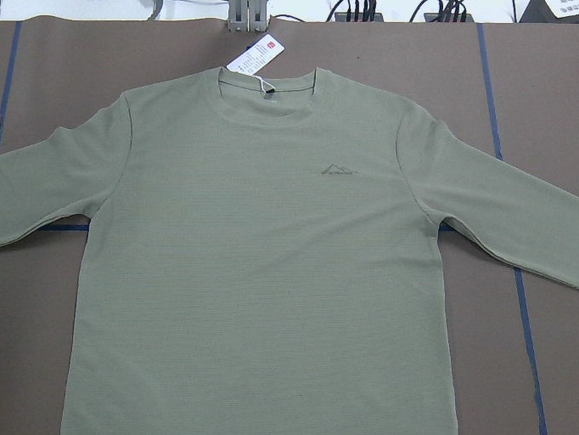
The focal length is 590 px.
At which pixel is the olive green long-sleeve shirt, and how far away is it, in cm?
(261, 313), 85.2 cm
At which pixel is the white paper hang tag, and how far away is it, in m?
(258, 54), 1.016 m
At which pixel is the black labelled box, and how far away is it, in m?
(553, 8), 1.102 m
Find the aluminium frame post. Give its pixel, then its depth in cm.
(247, 12), 99.0 cm
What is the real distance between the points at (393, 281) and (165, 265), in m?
0.33
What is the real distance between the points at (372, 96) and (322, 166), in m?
0.16
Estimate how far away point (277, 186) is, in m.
0.92
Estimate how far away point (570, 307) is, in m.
0.86
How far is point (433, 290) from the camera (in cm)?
85.9
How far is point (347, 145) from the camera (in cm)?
94.9
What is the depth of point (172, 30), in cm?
103.0
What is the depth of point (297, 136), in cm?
95.8
